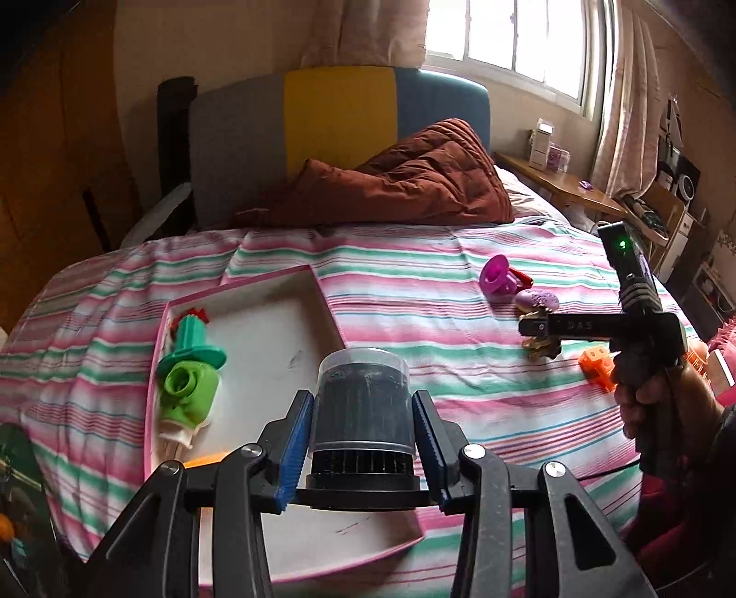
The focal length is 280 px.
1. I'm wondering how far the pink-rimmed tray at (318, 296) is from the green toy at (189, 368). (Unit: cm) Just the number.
15.4
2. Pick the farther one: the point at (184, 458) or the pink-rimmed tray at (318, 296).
pink-rimmed tray at (318, 296)
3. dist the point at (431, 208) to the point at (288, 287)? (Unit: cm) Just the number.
27.8
